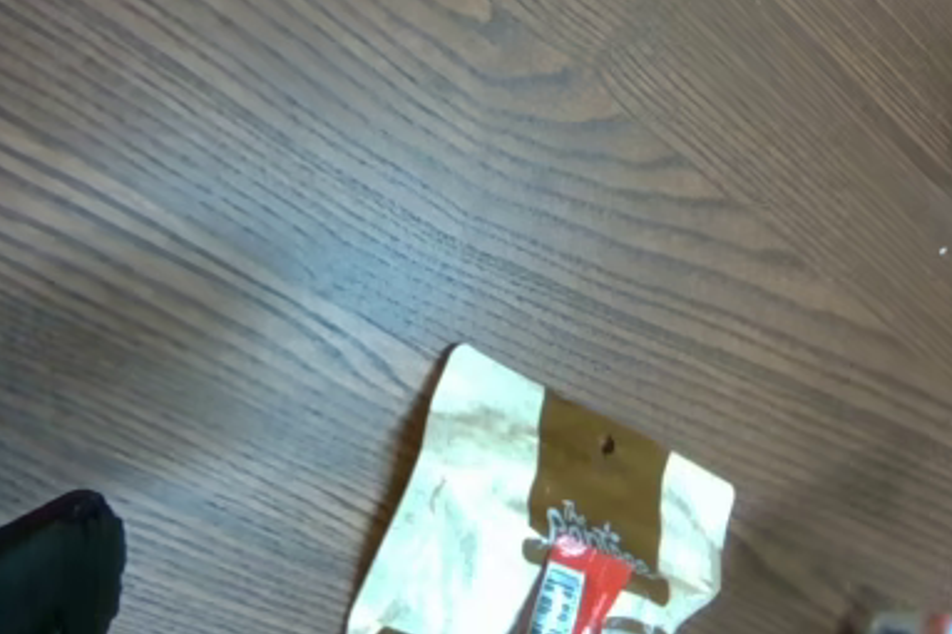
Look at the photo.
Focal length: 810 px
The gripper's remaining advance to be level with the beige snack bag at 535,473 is 15.1 cm.
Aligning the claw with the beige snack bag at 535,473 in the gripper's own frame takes 0.1 cm right and 12.3 cm down.
